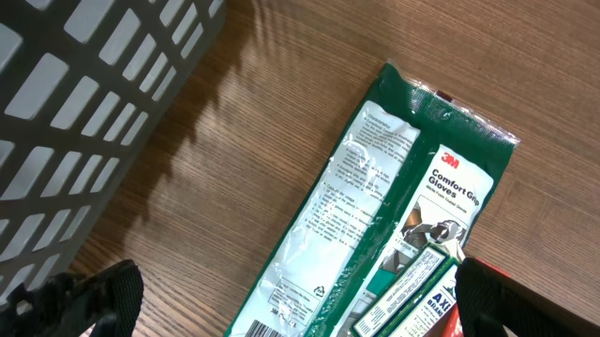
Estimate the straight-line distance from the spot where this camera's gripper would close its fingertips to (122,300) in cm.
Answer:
5.0

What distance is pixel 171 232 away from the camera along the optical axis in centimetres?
24.9

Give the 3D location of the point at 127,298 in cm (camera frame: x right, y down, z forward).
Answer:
(-4.9, 3.7, 8.5)

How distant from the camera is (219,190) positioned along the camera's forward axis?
254mm

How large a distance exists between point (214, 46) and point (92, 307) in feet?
0.797

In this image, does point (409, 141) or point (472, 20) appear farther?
point (472, 20)

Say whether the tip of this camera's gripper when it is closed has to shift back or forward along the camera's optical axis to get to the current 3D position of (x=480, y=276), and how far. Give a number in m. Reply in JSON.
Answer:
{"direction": "back", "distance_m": 0.018}

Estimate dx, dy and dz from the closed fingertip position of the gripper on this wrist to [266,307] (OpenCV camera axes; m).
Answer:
(-0.025, 0.070, 0.133)

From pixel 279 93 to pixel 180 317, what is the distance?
203mm

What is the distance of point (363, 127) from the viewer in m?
0.249

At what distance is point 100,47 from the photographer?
13.3 cm

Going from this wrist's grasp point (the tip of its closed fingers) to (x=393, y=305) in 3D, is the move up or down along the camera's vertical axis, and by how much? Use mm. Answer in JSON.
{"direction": "down", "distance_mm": 63}

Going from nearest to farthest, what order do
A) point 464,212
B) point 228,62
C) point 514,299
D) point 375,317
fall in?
point 514,299 < point 375,317 < point 464,212 < point 228,62

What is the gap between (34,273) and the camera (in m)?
0.183

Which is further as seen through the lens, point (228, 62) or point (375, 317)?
point (228, 62)

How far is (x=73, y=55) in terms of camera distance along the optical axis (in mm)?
121

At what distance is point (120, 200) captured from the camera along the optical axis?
0.251 m

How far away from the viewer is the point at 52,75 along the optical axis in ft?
0.383

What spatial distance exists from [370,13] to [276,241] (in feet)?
0.717

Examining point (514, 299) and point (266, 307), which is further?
point (266, 307)

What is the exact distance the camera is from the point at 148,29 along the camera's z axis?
0.157m

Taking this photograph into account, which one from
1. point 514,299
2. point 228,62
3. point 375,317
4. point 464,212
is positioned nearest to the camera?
point 514,299

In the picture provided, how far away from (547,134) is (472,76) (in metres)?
0.083

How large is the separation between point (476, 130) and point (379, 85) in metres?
0.093

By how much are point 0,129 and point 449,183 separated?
0.873ft

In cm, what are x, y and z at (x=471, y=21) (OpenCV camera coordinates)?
(15.6, -13.6, 27.7)

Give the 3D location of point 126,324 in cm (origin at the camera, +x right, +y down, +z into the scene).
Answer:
(-4.9, 4.3, 8.4)
